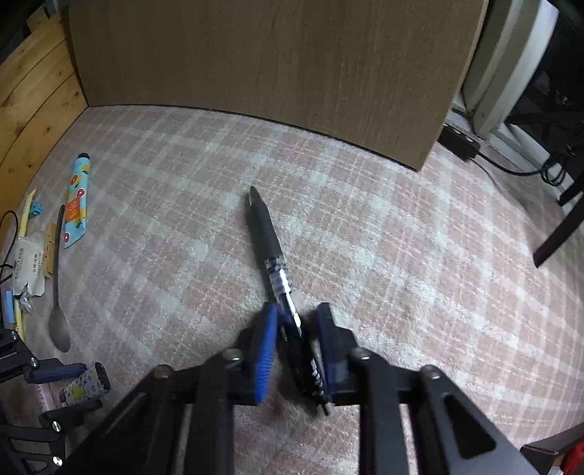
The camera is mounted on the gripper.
I'd like to know the distance between the point at (250, 359) and the point at (166, 135). (Unit: cm) No need to be exact. Leave out the unit.

24

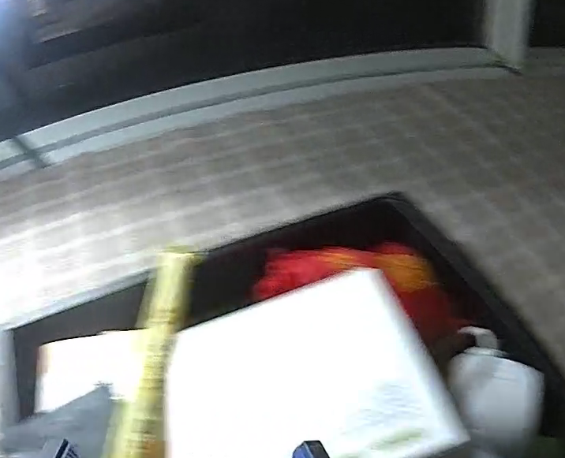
I'd like to know the distance between the point at (75, 214) and the point at (159, 77). (Unit: cm) No need to be exact. Leave out the unit.

22

